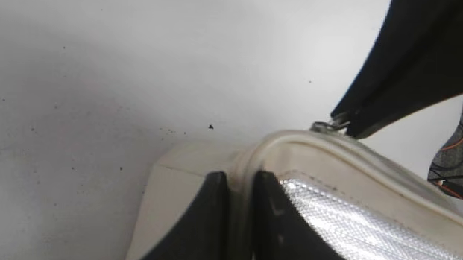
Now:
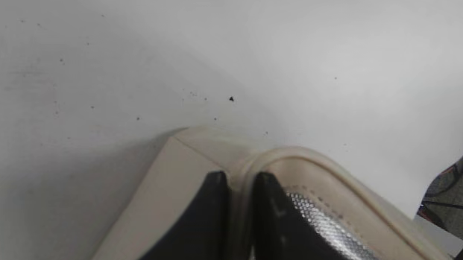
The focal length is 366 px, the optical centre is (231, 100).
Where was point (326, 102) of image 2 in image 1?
[306, 107]
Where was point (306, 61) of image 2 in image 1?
[277, 72]
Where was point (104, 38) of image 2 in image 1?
[70, 97]
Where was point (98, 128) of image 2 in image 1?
[82, 187]
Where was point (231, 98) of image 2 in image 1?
[210, 126]
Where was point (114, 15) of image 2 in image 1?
[75, 73]
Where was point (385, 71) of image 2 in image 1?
[358, 63]
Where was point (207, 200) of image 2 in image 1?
on the gripper
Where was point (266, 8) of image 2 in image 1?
[224, 31]
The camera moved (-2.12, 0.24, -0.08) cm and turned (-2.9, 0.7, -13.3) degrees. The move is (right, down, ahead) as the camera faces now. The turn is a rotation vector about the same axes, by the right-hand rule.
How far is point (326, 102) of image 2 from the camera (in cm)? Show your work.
Same point in image 1: (306, 107)
Lens distortion: small
With the camera's turn undone = (306, 107) rotated by (2.9, -0.7, 13.3) degrees = (300, 105)
Disparity in x = 300 - 326 = -26 px
Pixels from centre = 300 - 231 = 69 px
Depth = (focal length * move right - pixels from centre * move ahead) / disparity = (366 * (-2.12) - 69 * (-0.08)) / (-26) = (-775.92 - (-5.52)) / (-26) = -770.4 / (-26) = 29.6 cm
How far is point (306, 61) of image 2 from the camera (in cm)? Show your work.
Same point in image 1: (277, 72)
Lens distortion: small
With the camera's turn undone = (277, 72) rotated by (2.9, -0.7, 13.3) degrees = (280, 64)
Disparity in x = 280 - 306 = -26 px
Pixels from centre = 280 - 231 = 49 px
Depth = (focal length * move right - pixels from centre * move ahead) / disparity = (366 * (-2.12) - 49 * (-0.08)) / (-26) = (-775.92 - (-3.92)) / (-26) = -772 / (-26) = 29.7 cm
